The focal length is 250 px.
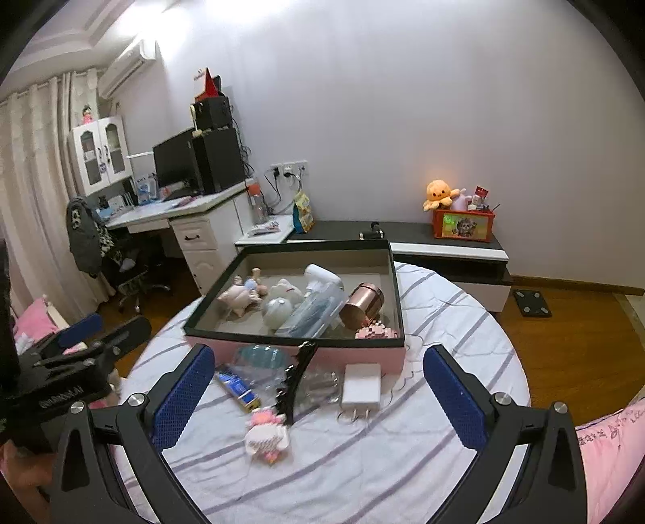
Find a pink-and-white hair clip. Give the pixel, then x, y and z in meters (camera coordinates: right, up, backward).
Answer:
(268, 435), at (-0.046, -0.150, -0.196)

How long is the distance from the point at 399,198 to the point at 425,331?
3.960ft

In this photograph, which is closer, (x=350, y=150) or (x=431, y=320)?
(x=431, y=320)

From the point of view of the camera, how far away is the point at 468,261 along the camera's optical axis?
3.444 ft

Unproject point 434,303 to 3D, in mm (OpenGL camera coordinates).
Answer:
(177, -41, -347)

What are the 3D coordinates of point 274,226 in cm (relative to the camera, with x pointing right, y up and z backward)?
(-24.4, 28.4, -137.6)

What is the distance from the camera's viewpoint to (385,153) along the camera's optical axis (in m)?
1.223

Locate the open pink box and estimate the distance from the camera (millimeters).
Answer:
[323,355], 265 millimeters

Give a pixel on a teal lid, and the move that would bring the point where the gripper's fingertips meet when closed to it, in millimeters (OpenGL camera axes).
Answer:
[260, 357], offset (-63, -52, -128)

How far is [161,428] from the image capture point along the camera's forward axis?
0.057 meters

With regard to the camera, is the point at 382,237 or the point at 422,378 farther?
the point at 382,237

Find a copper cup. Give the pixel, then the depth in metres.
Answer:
[363, 307], 0.312 metres

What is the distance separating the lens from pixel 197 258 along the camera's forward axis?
1322 millimetres

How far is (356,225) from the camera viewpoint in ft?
4.663

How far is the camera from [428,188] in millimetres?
1145

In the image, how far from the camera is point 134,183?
6.042ft

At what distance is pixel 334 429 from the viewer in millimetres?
218

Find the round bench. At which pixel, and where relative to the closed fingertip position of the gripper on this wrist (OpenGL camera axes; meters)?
(444, 464), offset (0.116, -0.138, -0.030)

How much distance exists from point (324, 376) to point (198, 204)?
117.4cm

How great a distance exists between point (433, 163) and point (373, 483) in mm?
1416

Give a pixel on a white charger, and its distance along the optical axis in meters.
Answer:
[362,389], 0.235 meters

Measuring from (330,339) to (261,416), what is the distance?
0.110 m

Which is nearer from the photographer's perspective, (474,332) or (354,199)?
(474,332)
